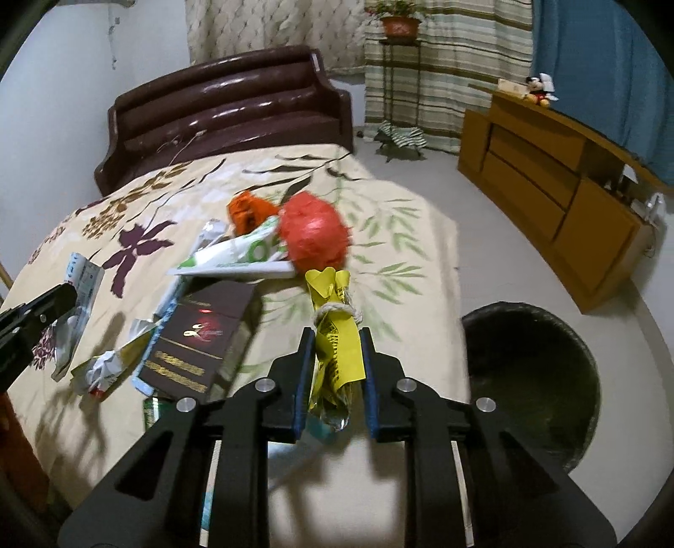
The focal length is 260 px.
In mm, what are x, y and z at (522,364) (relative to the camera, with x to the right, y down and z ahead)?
(282, 140, 303)

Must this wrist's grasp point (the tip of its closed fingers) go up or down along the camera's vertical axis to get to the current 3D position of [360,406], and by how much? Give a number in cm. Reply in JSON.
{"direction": "down", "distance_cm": 3.5}

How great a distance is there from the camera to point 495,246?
1094 mm

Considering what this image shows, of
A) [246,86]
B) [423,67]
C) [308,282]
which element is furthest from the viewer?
[246,86]

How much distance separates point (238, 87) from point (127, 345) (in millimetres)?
2227

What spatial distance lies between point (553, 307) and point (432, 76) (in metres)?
1.833

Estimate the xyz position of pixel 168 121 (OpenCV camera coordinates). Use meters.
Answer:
(-1.362, -1.213, 1.504)

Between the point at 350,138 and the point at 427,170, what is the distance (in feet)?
1.992

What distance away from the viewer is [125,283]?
0.198 metres

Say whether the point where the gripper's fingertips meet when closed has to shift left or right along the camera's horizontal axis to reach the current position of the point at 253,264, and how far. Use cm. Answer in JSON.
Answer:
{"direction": "left", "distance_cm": 6.0}

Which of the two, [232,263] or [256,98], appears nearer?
[232,263]

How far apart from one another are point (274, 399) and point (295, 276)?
126 millimetres

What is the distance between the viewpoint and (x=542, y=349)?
0.273 metres

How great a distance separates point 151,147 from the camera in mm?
1464

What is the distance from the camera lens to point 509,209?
3.990 ft

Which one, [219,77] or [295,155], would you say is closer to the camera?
[295,155]

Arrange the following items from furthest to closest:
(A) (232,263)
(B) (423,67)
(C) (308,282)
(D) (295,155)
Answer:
(B) (423,67), (D) (295,155), (A) (232,263), (C) (308,282)

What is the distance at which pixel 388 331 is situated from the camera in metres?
0.155

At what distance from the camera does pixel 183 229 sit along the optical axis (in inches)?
10.00

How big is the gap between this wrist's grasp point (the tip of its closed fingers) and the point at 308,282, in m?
0.036

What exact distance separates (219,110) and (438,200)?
176.5cm

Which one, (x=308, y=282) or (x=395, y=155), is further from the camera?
(x=395, y=155)

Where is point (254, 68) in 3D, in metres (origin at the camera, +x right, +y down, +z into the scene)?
(-0.685, -1.689, 1.586)

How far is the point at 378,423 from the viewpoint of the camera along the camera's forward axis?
0.064 meters

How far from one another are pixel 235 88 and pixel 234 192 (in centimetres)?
201.1

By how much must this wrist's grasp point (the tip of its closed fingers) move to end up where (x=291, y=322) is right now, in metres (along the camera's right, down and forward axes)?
(-0.031, -0.003, 0.038)

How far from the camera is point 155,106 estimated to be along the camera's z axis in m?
1.383
